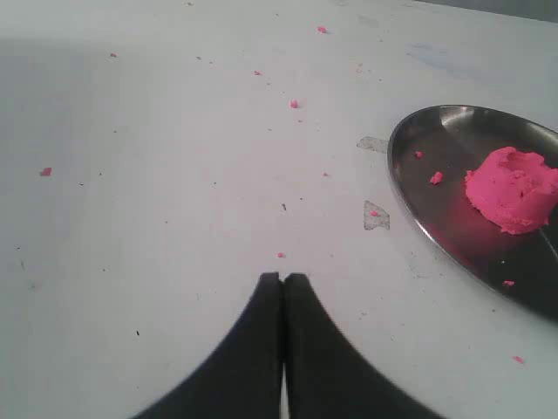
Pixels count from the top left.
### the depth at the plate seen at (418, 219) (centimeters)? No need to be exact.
33cm.

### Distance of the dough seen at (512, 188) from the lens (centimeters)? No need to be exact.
33cm.

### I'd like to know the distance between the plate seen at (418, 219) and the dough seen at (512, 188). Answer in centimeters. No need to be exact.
8cm.

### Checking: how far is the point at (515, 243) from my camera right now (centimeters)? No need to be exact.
34cm.

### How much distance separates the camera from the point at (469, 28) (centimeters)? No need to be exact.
68cm.

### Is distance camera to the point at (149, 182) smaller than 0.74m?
Yes.

